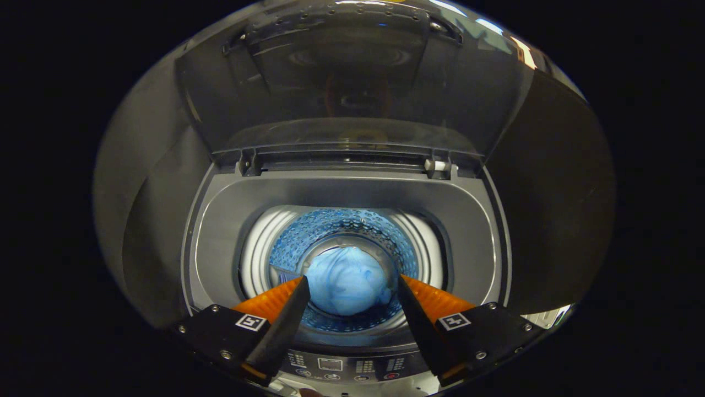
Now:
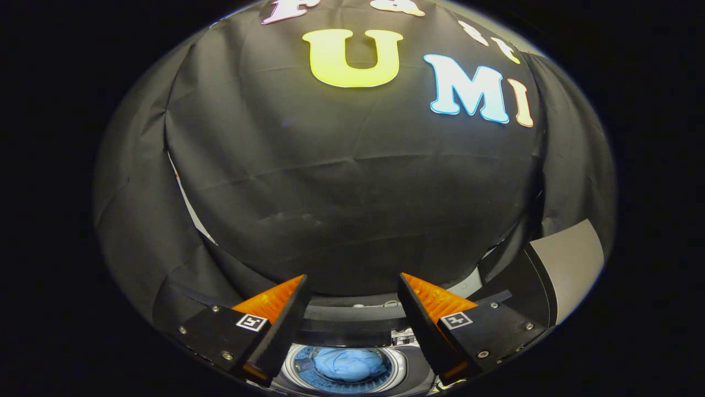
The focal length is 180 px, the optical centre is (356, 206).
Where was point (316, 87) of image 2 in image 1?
out of view
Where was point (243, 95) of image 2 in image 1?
out of view
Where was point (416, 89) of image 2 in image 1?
out of view
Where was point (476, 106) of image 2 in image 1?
out of view
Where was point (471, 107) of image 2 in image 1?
out of view
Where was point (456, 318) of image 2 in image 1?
on the gripper
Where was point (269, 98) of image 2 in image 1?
out of view
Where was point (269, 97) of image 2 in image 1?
out of view
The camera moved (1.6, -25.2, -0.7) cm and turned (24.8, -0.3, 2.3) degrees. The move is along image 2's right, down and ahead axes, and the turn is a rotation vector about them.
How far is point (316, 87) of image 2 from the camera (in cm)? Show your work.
Same point in image 1: out of view, so can't triangulate
Depth by eye ≈ 41.8 cm
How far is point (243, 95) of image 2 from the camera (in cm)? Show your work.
Same point in image 1: out of view, so can't triangulate
Depth by eye ≈ 34.9 cm
